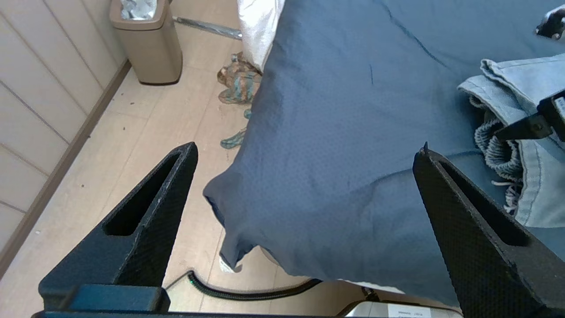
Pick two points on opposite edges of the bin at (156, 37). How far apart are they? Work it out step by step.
Actual size ≈ 19.7 cm
Endpoints: (123, 46), (176, 33)
Size in pixels = √((176 - 123)² + (46 - 33)²) = 55 px
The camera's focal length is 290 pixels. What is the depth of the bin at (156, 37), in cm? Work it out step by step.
Depth = focal length · actual size / size in pixels = 290 · 19.7 / 55 = 103.9 cm
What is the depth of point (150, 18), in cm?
97.6
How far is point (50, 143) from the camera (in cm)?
96.5
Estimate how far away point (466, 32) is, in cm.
57.8
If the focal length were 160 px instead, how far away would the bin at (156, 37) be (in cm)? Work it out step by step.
Depth = focal length · actual size / size in pixels = 160 · 19.7 / 55 = 57.3 cm
